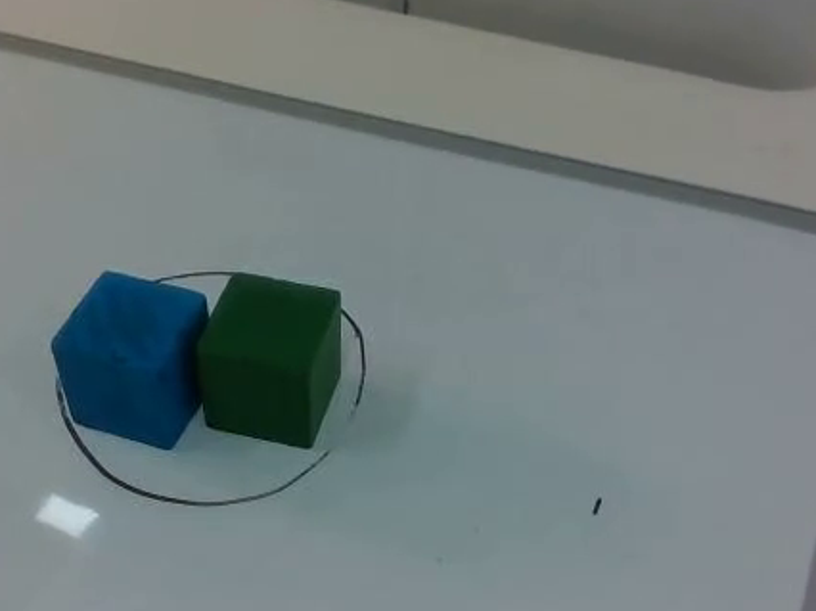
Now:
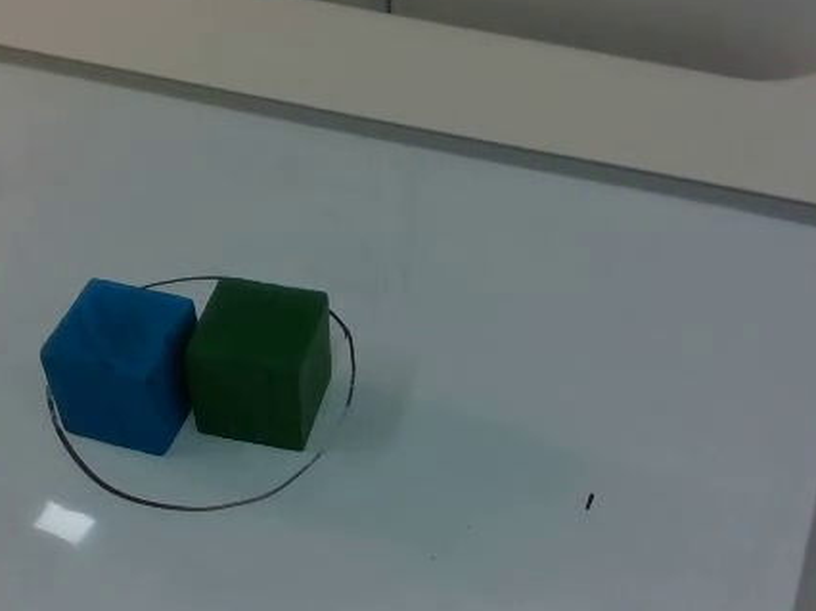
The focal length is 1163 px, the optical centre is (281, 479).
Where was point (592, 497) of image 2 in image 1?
[600, 501]
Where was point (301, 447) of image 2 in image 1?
[310, 445]
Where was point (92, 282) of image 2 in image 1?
[105, 275]
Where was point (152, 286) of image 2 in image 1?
[165, 280]
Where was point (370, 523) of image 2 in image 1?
[377, 523]
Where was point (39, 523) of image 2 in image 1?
[41, 516]
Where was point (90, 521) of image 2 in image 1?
[94, 515]
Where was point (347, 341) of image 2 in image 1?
[358, 340]
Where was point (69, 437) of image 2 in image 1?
[78, 429]
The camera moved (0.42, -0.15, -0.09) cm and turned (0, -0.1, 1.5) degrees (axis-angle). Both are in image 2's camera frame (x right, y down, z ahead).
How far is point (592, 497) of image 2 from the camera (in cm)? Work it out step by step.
In image 1: (600, 501)
Lens distortion: small
Corrected for the turn = (600, 501) rotated by (0, 0.1, -1.5) degrees = (603, 493)
Parallax in x = 603 - 592 = 11 px
Pixels from centre = 603 - 281 = 322 px
Depth = (focal length × move right - pixels from centre × move ahead) / parallax = (1163 × 0.42 - 322 × (-0.09)) / 11 = (488.46 - (-28.98)) / 11 = 517.44 / 11 = 47.0 cm
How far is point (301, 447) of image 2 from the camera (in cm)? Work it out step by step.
In image 1: (310, 445)
Lens distortion: small
Corrected for the turn = (310, 445) rotated by (0, 0.1, -1.5) degrees = (311, 444)
Parallax in x = 311 - 301 = 10 px
Pixels from centre = 311 - 281 = 30 px
Depth = (focal length × move right - pixels from centre × move ahead) / parallax = (1163 × 0.42 - 30 × (-0.09)) / 10 = (488.46 - (-2.7)) / 10 = 491.16 / 10 = 49.1 cm
